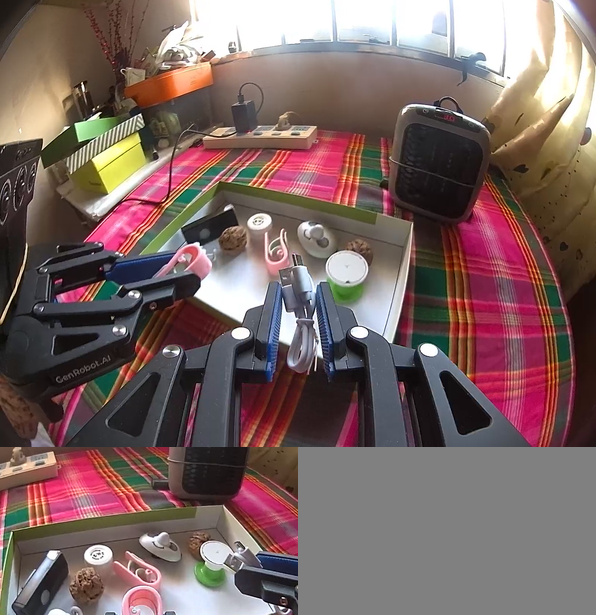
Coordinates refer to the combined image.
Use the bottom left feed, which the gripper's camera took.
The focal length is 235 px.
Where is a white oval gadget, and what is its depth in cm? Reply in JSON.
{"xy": [160, 546], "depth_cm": 22.4}
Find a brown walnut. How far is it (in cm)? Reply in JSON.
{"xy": [87, 586], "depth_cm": 18.2}
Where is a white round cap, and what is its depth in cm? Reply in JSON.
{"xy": [98, 558], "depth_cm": 21.3}
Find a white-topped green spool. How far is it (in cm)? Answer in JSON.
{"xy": [210, 563], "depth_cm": 20.1}
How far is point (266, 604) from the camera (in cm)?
20.8
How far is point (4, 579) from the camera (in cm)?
16.9
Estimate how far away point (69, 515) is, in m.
0.290
